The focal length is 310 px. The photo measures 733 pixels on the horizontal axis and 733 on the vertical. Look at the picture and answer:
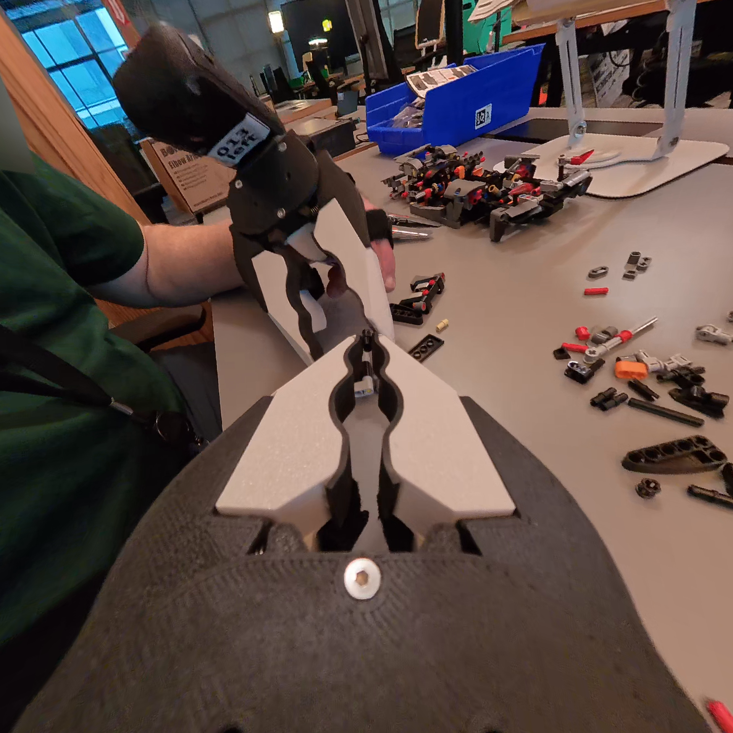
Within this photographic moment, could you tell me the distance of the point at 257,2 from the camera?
4915 mm

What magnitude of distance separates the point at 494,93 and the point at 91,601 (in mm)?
877

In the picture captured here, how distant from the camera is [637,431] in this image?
0.171 m

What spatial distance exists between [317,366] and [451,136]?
67.9 cm

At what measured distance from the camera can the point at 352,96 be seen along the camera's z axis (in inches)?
51.59

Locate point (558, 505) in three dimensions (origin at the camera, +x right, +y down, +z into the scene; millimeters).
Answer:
(40, 29, 65)

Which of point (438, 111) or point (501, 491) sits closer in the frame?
point (501, 491)

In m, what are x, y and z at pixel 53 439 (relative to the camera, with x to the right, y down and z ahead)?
(-0.188, 0.044, 0.184)

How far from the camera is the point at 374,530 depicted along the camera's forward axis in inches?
6.63

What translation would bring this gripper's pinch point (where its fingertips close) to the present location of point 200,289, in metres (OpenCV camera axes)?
(-0.213, -0.084, 0.240)

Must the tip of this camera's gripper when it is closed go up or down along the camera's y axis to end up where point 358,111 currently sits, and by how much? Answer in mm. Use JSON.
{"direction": "up", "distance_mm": 1054}

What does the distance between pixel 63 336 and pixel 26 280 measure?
42mm

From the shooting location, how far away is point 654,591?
0.416 ft

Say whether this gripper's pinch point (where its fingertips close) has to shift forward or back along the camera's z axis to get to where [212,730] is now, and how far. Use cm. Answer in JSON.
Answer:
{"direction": "back", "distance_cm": 11.6}

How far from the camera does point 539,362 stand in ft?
0.716

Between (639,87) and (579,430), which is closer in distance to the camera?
(579,430)

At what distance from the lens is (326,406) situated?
3.55 inches

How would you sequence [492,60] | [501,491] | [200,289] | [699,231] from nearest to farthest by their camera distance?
[501,491], [699,231], [200,289], [492,60]

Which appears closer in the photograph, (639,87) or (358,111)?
(358,111)

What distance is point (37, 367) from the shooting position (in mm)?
192

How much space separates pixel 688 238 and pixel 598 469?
0.252 meters

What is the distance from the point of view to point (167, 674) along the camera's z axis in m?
0.040

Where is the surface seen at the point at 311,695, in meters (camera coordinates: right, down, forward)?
(-0.007, 0.041, 0.039)

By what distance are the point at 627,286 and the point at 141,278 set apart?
0.506m

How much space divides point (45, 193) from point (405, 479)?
0.411 metres

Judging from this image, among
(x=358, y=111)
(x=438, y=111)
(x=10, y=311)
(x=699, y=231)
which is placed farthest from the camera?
(x=358, y=111)

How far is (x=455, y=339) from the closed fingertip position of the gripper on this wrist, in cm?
12.4
